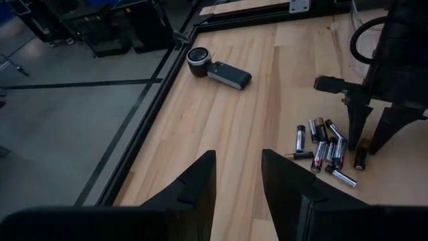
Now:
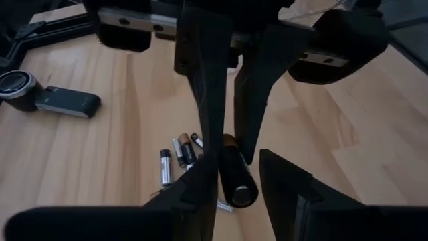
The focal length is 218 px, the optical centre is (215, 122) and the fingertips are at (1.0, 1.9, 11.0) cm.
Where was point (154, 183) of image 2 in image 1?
[287, 147]
